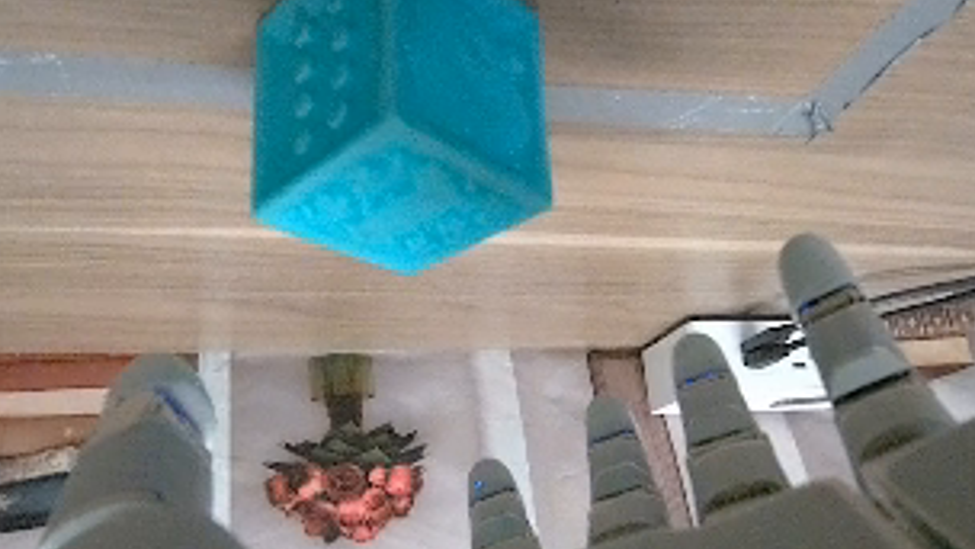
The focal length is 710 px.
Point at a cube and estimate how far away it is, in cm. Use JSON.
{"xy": [399, 75], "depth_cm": 15.0}
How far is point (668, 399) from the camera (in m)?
0.49
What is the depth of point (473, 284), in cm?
37.9
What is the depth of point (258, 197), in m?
0.17
